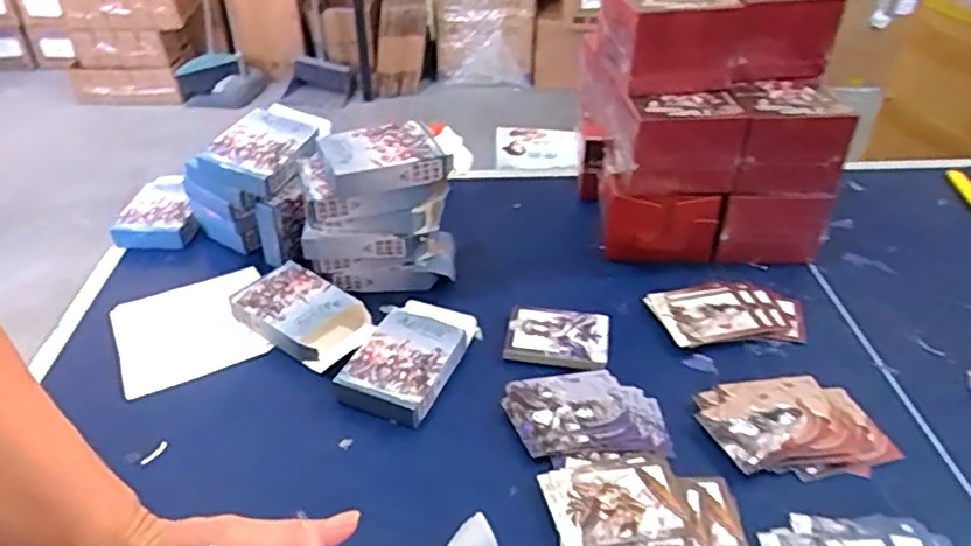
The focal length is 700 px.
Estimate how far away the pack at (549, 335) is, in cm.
63.5
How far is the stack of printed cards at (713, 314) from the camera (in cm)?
67.1
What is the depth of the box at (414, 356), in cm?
61.0
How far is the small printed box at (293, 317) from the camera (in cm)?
65.0
